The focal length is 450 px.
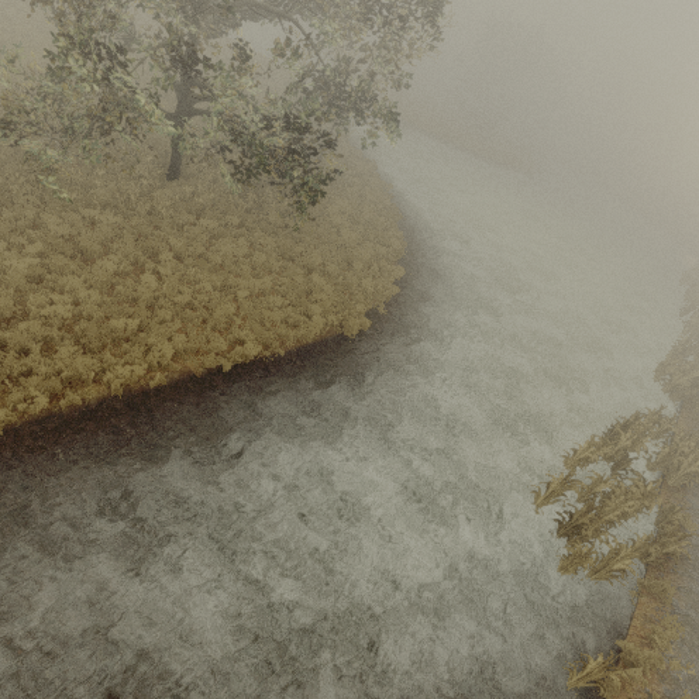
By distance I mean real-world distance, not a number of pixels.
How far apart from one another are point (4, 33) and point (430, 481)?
2844 centimetres

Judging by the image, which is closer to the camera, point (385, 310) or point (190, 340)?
point (190, 340)

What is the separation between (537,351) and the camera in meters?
20.3

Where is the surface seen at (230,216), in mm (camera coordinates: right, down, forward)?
(-4455, -5006, 16594)

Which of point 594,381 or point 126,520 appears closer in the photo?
point 126,520

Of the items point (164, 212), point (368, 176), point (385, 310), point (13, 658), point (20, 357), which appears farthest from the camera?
point (368, 176)

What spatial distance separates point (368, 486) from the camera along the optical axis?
1136cm

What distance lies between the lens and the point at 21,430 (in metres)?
8.80

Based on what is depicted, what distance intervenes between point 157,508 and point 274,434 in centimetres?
313

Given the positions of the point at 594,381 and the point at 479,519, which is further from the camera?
the point at 594,381

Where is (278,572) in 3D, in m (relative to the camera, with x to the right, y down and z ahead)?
(-1.39, 4.34, 9.05)

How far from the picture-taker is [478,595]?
412 inches

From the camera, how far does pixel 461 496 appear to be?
12.4 m

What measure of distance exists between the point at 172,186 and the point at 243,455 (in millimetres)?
11459

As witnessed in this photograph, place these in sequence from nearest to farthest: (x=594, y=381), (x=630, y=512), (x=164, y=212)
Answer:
(x=630, y=512) < (x=164, y=212) < (x=594, y=381)

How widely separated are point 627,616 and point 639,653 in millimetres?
1393

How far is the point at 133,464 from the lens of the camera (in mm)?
9291

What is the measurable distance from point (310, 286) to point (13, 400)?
370 inches

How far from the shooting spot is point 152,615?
7.74 metres
